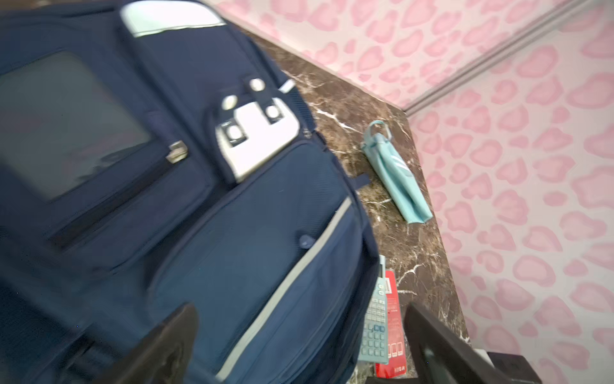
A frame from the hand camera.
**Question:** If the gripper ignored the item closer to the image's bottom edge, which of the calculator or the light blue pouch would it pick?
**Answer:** the light blue pouch

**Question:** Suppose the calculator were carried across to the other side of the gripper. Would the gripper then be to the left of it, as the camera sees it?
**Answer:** no

